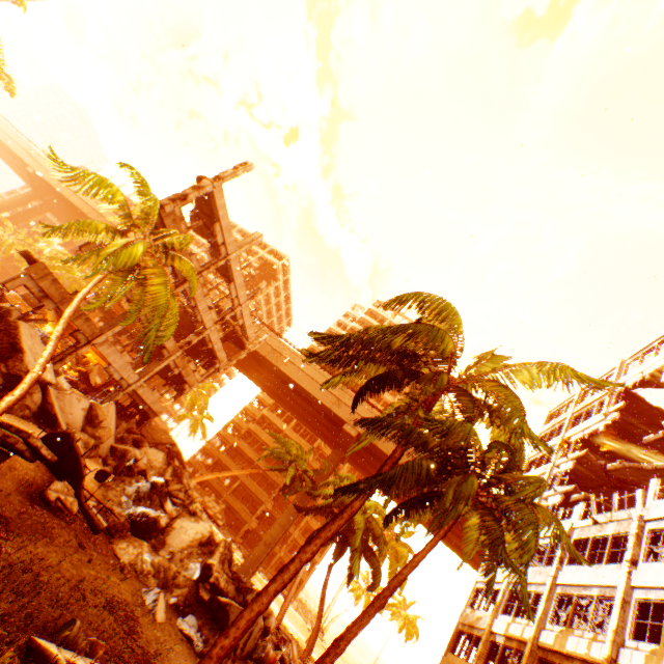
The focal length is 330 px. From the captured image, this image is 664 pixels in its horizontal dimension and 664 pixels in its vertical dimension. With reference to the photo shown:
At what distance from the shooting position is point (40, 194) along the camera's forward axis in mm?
59656

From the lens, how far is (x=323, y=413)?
39.6 meters

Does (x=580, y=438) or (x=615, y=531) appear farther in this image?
(x=580, y=438)

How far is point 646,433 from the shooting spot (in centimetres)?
2569

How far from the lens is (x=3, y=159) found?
226 ft

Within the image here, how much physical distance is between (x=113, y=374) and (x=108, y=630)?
50.9ft

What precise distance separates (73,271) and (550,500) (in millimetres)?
58440

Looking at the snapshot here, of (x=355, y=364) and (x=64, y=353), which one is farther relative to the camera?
(x=64, y=353)

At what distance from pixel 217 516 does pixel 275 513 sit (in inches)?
426

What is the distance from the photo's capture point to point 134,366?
27.9m

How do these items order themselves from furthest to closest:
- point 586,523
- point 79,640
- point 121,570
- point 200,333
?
point 200,333 > point 586,523 > point 121,570 > point 79,640

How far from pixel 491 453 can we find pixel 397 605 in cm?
5929

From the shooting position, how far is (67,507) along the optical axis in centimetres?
978

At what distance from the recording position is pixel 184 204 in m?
17.4

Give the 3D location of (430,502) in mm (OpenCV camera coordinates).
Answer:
(2343, 4078, 7934)

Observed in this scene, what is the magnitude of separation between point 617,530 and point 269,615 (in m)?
16.6

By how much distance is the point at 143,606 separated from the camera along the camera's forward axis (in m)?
9.43

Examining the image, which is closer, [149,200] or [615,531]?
[149,200]

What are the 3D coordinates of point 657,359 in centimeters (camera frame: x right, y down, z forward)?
(2148, 182, 2192)

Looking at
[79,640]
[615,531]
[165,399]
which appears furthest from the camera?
[165,399]

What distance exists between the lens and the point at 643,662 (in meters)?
11.1

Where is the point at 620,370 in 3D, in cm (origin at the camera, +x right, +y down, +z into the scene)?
(2237, 301, 2570)

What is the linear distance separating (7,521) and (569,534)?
24828 millimetres
